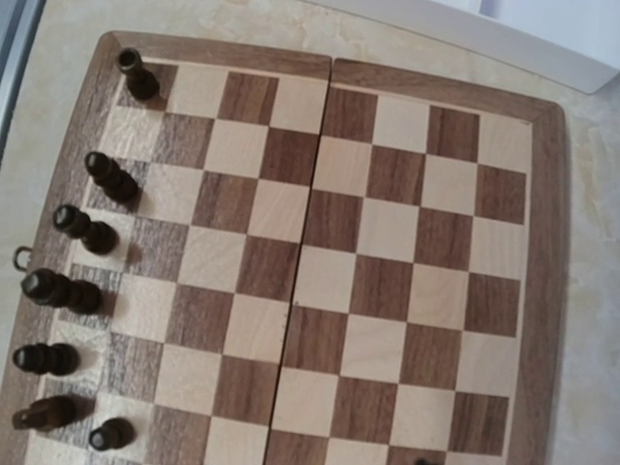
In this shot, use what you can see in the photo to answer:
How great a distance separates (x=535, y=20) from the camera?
12.47 inches

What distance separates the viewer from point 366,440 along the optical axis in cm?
22.9

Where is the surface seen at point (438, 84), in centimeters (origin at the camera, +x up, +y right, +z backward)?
(8.6, 7.7, -27.5)

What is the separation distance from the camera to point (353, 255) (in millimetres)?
250

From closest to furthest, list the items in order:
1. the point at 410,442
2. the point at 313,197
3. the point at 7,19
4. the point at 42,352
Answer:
the point at 42,352, the point at 410,442, the point at 313,197, the point at 7,19

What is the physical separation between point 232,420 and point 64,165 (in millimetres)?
166

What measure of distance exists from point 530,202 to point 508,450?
133mm

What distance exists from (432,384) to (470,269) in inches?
2.45

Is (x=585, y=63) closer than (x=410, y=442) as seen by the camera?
No

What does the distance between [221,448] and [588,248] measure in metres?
0.242

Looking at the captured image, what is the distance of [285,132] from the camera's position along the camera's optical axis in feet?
0.870

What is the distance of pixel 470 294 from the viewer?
247mm

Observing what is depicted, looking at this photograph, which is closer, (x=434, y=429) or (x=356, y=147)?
(x=434, y=429)

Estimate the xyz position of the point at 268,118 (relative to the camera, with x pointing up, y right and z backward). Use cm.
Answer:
(6.2, -2.0, -26.7)

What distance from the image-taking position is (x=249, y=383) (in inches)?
9.22

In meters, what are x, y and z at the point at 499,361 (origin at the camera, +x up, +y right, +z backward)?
(-0.066, 0.100, -0.240)

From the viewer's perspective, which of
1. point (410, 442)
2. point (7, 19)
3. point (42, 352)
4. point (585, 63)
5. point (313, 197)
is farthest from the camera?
point (7, 19)

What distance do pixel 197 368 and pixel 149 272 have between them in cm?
5.4

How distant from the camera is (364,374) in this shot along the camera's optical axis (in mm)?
237

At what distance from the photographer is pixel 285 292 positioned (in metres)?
0.245

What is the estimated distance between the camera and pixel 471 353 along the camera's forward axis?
24.1 cm

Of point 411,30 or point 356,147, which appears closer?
point 356,147
